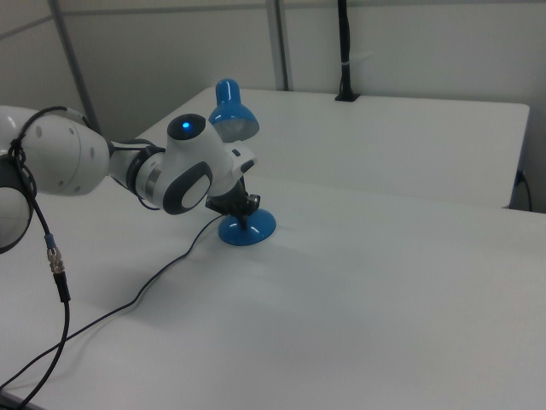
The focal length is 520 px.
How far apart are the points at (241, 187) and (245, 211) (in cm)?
8.8
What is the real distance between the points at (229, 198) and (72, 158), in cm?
41.9
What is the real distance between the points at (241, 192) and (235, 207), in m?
0.051
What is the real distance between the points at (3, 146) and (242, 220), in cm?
63.6
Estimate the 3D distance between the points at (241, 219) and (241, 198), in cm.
9.8
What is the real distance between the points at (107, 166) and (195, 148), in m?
0.195
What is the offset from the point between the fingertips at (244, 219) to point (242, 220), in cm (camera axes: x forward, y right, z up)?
-2.1, -0.3, -0.1
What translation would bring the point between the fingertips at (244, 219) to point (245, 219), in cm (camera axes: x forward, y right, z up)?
-2.1, 0.3, 0.3
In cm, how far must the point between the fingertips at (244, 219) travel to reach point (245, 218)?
2.5
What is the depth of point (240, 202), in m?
1.119
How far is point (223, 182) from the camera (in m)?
1.009
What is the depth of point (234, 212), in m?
1.163
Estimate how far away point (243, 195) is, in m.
1.101
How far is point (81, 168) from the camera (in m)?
0.704
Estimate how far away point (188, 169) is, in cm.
91.4
